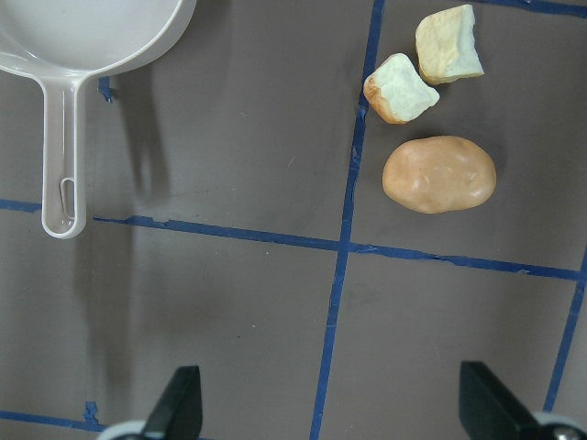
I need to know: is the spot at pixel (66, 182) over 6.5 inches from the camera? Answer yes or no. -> yes
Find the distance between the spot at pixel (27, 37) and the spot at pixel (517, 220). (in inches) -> Straight line: 19.3 inches.
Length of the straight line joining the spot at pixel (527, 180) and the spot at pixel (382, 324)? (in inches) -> Straight line: 7.7 inches.
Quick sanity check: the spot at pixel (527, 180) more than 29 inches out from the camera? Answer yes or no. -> no
